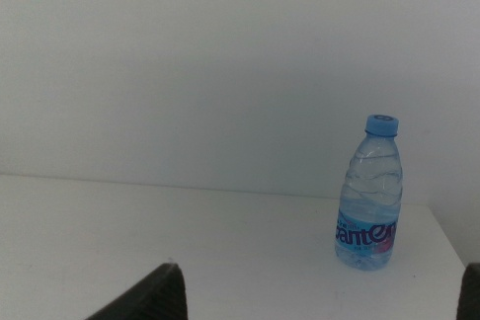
Estimate how far the bottle at x=372, y=186 sits to the left or right of the gripper tips.
Options: 6.4 centimetres to the right | 6.4 centimetres to the left
Answer: 6.4 centimetres to the right
Would a 70 centimetres advance of the TCP along its approach vector fall short of the bottle at x=372, y=186?
Options: No | Yes
Answer: No
